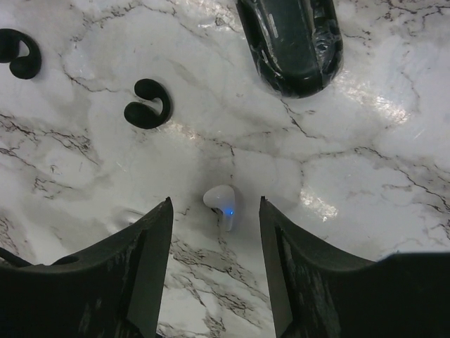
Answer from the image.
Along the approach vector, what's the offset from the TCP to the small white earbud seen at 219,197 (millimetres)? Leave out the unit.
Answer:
16
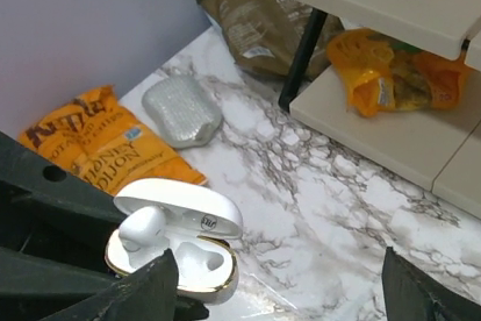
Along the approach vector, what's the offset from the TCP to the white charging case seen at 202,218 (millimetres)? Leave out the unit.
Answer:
30
